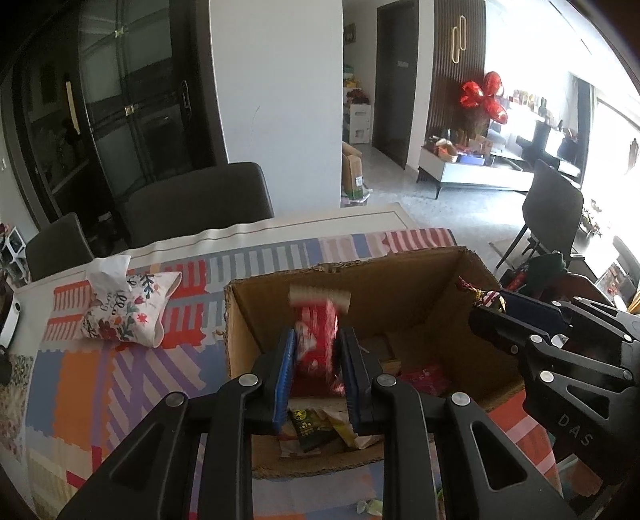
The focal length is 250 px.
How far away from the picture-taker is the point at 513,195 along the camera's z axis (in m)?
2.205

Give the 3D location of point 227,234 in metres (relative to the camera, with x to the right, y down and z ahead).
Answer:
(-0.183, -0.077, 0.478)

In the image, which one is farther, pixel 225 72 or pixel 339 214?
pixel 225 72

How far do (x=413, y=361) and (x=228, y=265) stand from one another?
0.328m

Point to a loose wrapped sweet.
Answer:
[370, 506]

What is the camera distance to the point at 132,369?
0.884 ft

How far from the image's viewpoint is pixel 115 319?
270mm

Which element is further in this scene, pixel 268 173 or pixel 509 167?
pixel 509 167

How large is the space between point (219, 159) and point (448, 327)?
119.2cm

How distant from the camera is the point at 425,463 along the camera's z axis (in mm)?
41

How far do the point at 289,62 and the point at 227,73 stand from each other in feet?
0.927

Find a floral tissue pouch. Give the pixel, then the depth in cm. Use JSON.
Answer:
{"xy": [128, 308], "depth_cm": 27.8}

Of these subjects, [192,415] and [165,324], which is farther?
[165,324]

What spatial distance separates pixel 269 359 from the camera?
9.3 cm

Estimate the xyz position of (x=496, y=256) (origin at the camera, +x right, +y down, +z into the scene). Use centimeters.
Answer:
(134.5, -11.7, 148.2)

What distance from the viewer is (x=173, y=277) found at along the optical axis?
35.6 centimetres

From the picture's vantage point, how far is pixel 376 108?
267.1 cm

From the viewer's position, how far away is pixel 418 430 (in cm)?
5.2

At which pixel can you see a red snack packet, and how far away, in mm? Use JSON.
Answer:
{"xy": [316, 340], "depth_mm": 108}

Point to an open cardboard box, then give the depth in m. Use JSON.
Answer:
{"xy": [404, 280], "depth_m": 0.226}

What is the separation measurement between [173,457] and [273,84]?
122.0 centimetres
